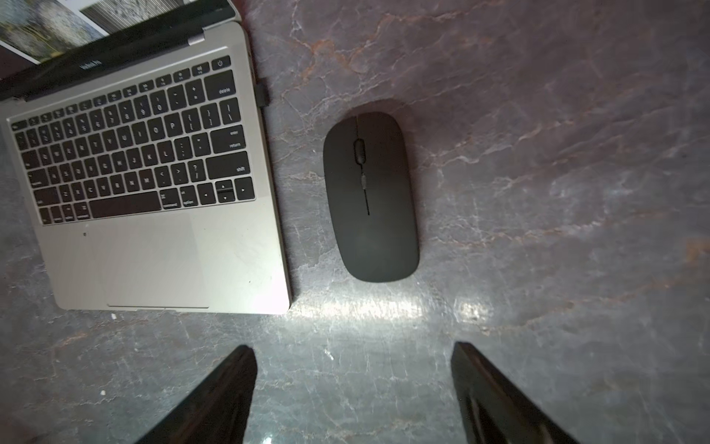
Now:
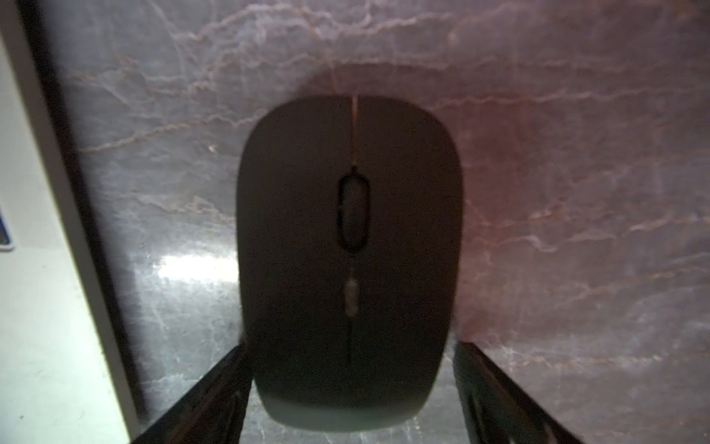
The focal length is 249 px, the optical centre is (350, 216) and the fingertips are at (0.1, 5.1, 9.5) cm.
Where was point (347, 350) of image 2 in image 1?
[366, 205]
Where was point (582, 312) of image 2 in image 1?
[515, 196]
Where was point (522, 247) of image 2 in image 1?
[458, 163]
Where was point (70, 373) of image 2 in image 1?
[268, 255]
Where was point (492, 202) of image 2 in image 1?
[432, 144]
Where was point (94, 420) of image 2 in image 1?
[275, 282]
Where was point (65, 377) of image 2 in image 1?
[266, 258]
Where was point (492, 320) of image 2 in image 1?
[458, 210]
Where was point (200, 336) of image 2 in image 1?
[314, 240]
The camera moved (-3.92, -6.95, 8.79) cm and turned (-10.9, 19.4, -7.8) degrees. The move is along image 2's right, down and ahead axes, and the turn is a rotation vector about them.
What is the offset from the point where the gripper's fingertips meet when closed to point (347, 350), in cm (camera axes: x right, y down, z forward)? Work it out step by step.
In image 1: (366, 205)
Lens distortion: small
Corrected for the turn = (366, 205) rotated by (10.9, -19.4, 7.8) degrees = (284, 151)
Disparity in y = 151 − 350 = -199 px
Pixels from centre = 151 − 216 = -65 px
Depth = (focal length × move down − pixels from centre × move ahead) / disparity = (249 × (-6.95) − (-65) × 8.79) / (-199) = (-1730.55 − (-571.35)) / (-199) = -1159.2 / (-199) = 5.8 cm
Right of the camera ≈ -0.1 cm
Down from the camera ≈ 2.9 cm
From the fingertips = (right, down, depth) − fingertips = (-0.1, 2.9, 5.8) − (0.1, 5.1, 9.5) = (-0.2, -2.2, -3.7) cm
Between the fingers? no
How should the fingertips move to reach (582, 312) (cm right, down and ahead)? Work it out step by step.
In image 1: (515, 196)
Lens distortion: small
Corrected for the turn = (515, 196) rotated by (10.9, -19.4, 7.8) degrees = (419, 168)
Disparity in x = 419 − 582 = -163 px
Pixels from centre = 419 − 350 = 69 px
Depth = (focal length × move right − pixels from centre × move ahead) / disparity = (249 × (-3.92) − 69 × 8.79) / (-163) = (-976.08 − 606.51) / (-163) = -1582.59 / (-163) = 9.7 cm
Right of the camera ≈ 9.0 cm
Down from the camera ≈ 3.5 cm
From the fingertips = (right, down, depth) − fingertips = (9.0, 3.5, 9.7) − (0.1, 5.1, 9.5) = (8.9, -1.6, 0.2) cm
Between the fingers? no
